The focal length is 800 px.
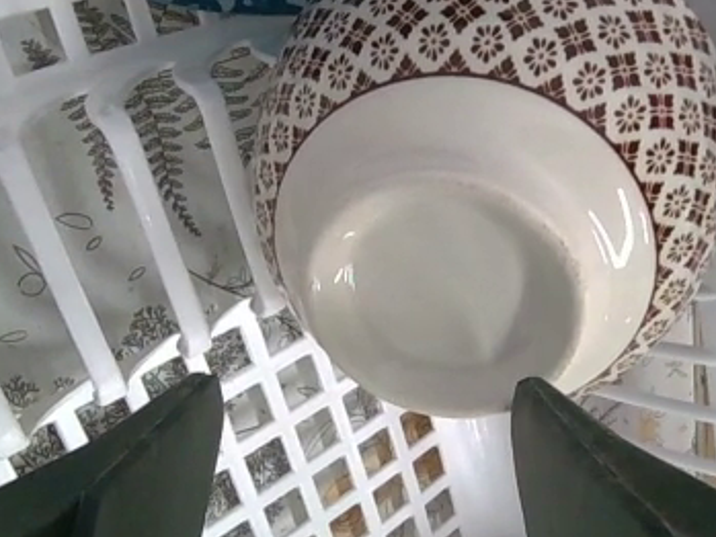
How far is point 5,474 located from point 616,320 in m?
0.158

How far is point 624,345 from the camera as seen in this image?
15.4 cm

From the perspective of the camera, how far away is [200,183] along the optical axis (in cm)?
24.5

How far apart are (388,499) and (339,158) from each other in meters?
0.174

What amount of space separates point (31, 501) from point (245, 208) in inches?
4.43

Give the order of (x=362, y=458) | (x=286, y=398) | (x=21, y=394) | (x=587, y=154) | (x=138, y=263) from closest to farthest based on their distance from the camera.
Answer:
(x=587, y=154) → (x=21, y=394) → (x=138, y=263) → (x=286, y=398) → (x=362, y=458)

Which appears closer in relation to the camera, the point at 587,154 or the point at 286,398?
the point at 587,154

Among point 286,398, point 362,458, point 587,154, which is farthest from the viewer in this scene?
point 362,458

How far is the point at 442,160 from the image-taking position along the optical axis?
138 millimetres

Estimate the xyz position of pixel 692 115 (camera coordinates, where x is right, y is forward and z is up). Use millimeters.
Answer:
(63, 148, 29)

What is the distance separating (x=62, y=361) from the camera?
0.216 m

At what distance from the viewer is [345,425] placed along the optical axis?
272 mm

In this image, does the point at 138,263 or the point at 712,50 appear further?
the point at 138,263

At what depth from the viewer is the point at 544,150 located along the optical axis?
138mm

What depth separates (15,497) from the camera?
88 mm

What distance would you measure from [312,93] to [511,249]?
50mm

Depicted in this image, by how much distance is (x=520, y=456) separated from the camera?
0.455ft

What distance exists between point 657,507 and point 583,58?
8.6cm

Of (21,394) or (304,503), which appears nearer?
(21,394)

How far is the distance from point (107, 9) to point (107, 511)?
0.533 feet

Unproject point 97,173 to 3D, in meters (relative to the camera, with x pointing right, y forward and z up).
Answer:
(-0.072, 0.224, 0.026)

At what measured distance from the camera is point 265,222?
17.4cm

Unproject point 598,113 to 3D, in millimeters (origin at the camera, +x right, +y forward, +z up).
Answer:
(42, 140, 27)
